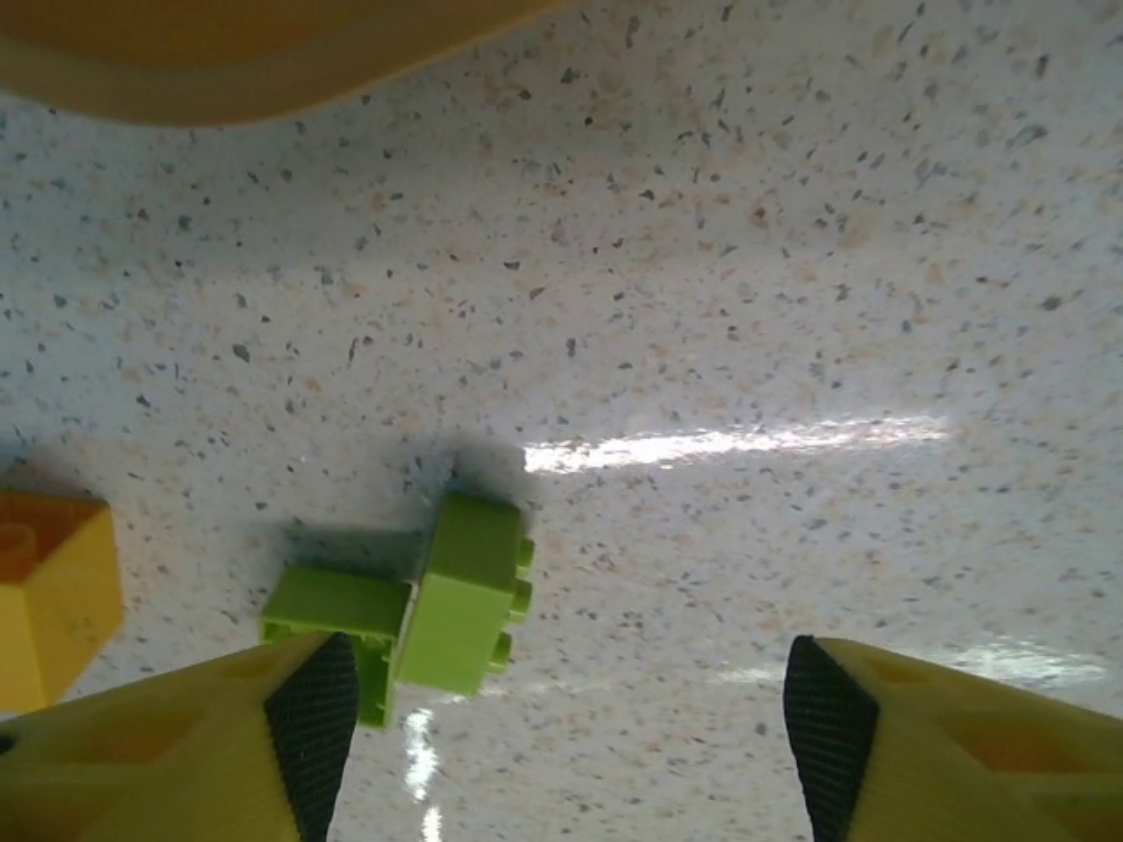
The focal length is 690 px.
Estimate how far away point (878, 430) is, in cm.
15.9
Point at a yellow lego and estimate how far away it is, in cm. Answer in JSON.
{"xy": [60, 583], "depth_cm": 15.1}
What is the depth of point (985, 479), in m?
0.16
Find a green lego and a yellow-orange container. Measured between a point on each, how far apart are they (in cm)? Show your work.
Green lego: pixel (474, 592), depth ≈ 14.0 cm
Yellow-orange container: pixel (169, 62), depth ≈ 7.1 cm
Difference in the image plane ≈ 7.7 cm
Depth difference = 14.0 - 7.1 = 6.9 cm
Total distance = √(difference in the image plane² + depth difference²) = √(7.7² + 6.9²) = 10.3 cm
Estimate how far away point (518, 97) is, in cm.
12.9
